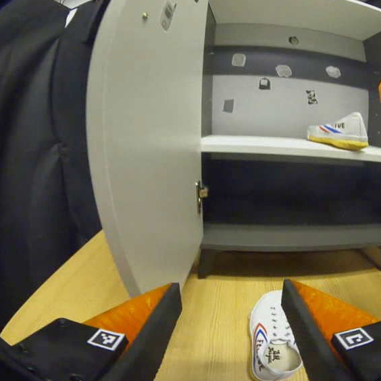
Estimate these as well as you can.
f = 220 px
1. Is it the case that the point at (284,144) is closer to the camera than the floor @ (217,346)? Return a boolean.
false
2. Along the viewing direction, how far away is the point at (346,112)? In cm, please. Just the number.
51.3
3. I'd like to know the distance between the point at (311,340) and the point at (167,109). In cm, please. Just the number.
23.9
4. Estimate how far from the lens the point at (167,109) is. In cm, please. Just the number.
21.0
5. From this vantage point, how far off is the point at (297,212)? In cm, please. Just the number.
49.8
